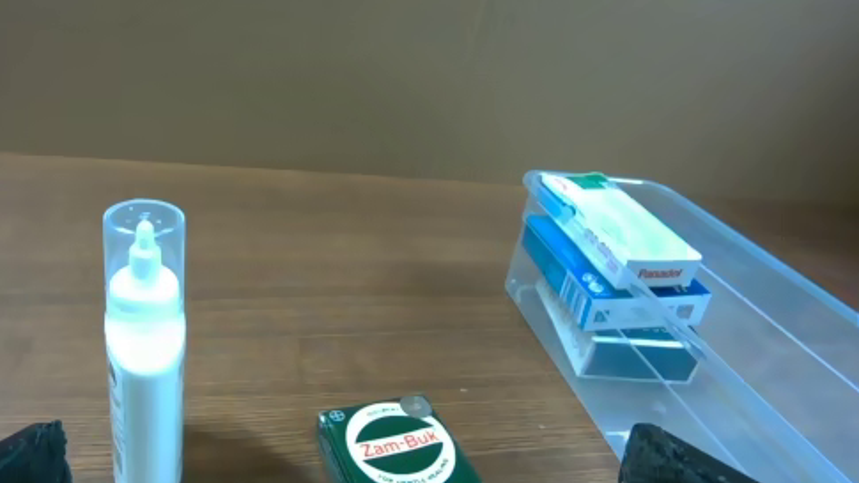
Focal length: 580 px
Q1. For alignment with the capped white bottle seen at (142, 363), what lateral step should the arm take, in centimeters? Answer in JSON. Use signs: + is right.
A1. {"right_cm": -7.6}

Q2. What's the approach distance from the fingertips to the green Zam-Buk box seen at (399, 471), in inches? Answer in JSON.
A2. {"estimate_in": 5.0}

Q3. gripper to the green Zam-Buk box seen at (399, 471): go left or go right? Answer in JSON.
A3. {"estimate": "right"}

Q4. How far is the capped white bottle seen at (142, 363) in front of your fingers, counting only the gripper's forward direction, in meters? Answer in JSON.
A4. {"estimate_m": 0.101}

